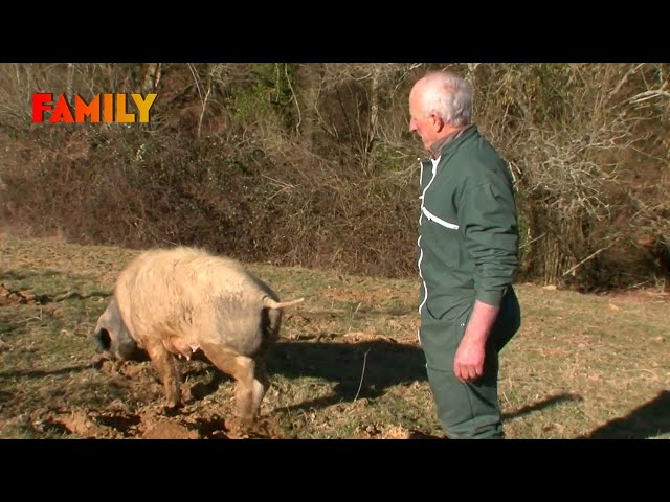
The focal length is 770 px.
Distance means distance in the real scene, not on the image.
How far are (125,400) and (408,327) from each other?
179 inches

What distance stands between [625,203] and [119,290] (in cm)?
1390

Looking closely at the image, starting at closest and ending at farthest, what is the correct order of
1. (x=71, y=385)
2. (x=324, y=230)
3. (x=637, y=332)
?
(x=71, y=385)
(x=637, y=332)
(x=324, y=230)

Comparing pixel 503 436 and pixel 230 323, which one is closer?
pixel 503 436

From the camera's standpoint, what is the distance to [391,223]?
17.8 m

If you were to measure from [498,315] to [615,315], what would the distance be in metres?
10.7

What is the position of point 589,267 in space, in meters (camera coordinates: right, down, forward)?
(6.33, 0.40, 19.05)

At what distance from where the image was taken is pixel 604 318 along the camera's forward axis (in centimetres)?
1318

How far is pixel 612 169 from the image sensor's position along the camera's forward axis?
1791 centimetres

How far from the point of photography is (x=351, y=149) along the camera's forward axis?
20562 millimetres

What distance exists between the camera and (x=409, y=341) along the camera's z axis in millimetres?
9734

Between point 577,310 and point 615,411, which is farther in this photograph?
point 577,310

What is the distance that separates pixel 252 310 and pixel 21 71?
732 inches

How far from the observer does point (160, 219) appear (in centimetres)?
1848

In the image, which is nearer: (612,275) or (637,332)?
(637,332)

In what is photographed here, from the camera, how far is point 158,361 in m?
7.10

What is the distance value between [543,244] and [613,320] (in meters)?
5.58

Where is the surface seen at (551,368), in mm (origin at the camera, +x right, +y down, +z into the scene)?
(2622, 1428, 9297)

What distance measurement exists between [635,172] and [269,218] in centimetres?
882

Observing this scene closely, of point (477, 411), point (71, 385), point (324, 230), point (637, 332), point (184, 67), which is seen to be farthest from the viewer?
point (184, 67)

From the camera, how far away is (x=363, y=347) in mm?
9219

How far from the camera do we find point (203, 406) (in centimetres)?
714

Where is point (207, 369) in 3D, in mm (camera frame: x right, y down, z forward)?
(-1323, 1236, 7973)
